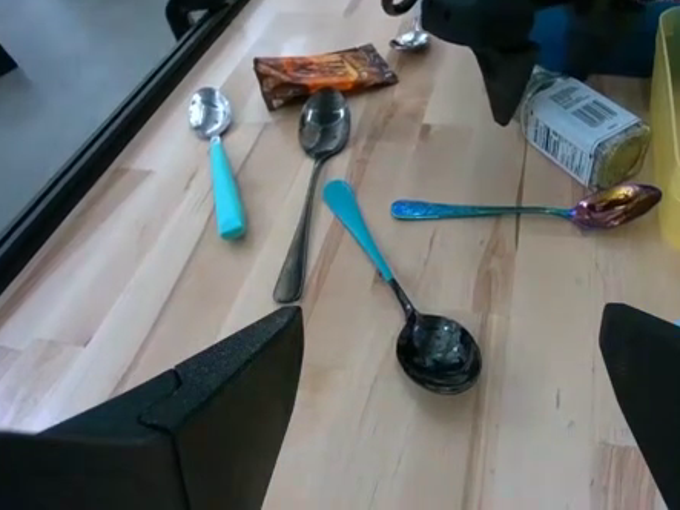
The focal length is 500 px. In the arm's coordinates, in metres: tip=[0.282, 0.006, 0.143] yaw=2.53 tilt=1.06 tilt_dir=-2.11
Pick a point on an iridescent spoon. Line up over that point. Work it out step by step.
Iridescent spoon: at (616, 205)
Spot straight below the gripper: (477, 501)
Offset right in the image ≈ 0.104 m
Offset up in the image ≈ 0.163 m
Image right, in the arm's axes = (cos(yaw), sin(yaw)) = (cos(2.53), sin(2.53)) = (-0.819, 0.574)
Image up, in the arm's axes = (-sin(yaw), cos(yaw)) = (-0.574, -0.819)
Move = offset right · image right + offset up · image up = 0.104 · (-0.819, 0.574) + 0.163 · (-0.574, -0.819) = (-0.179, -0.074) m
Target = tip + move = (0.282, 0.006) + (-0.179, -0.074) = (0.103, -0.068) m
Distance to move = √((-0.179)² + (-0.074)²) = 0.194 m
Lined up before the move (within 0.02 m)? 0.194 ≥ 0.02, so no
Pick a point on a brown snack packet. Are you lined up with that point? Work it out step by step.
Brown snack packet: at (350, 69)
Spot straight below the gripper: (477, 501)
Offset right in the image ≈ -0.084 m
Offset up in the image ≈ 0.369 m
Image right, in the arm's axes = (cos(yaw), sin(yaw)) = (cos(2.53), sin(2.53)) = (-0.819, 0.574)
Image up, in the arm's axes = (-sin(yaw), cos(yaw)) = (-0.574, -0.819)
Move = offset right · image right + offset up · image up = -0.084 · (-0.819, 0.574) + 0.369 · (-0.574, -0.819) = (-0.143, -0.350) m
Target = tip + move = (0.282, 0.006) + (-0.143, -0.350) = (0.139, -0.344) m
Distance to move = √((-0.143)² + (-0.350)²) = 0.378 m
Lined up (within 0.02 m)? 0.378 ≥ 0.02, so no
